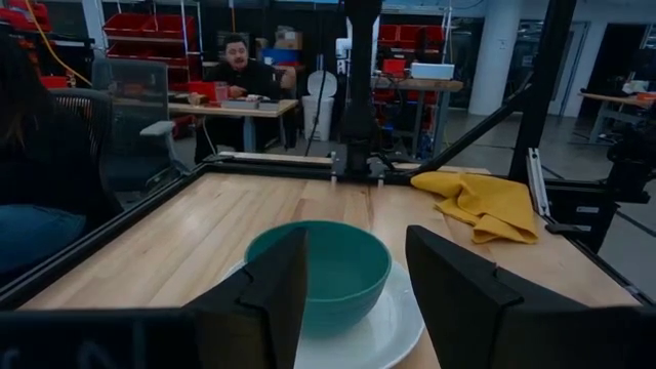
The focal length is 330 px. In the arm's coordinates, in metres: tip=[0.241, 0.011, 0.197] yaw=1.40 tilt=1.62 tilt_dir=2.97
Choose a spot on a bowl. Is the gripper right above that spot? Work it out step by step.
Bowl: at (319, 265)
Going straight down, the gripper lands: below the image
Gap right in the image ≈ -0.014 m
Gap up in the image ≈ 0.261 m
Image right, in the arm's axes = (cos(yaw), sin(yaw)) = (cos(1.40), sin(1.40)) = (0.170, 0.985)
Image up, in the arm's axes = (-sin(yaw), cos(yaw)) = (-0.985, 0.170)
Move = gap right × image right + gap up × image up = -0.014 × (0.170, 0.985) + 0.261 × (-0.985, 0.170) = (-0.259, 0.031) m
New position = tip + move = (0.241, 0.011) + (-0.259, 0.031) = (-0.018, 0.042) m
Length of the move = √((-0.259)² + 0.031²) = 0.261 m
Lined up (within 0.02 m)? 0.261 ≥ 0.02, so no
